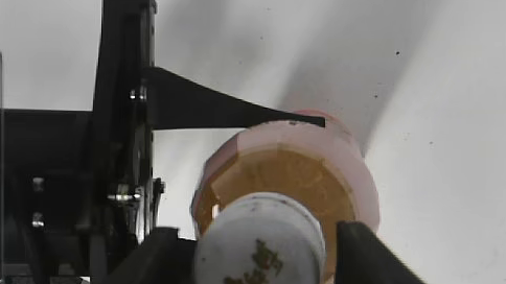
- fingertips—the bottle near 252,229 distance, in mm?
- Right now, the bottle near 252,229 is 11 millimetres from the gripper tips.
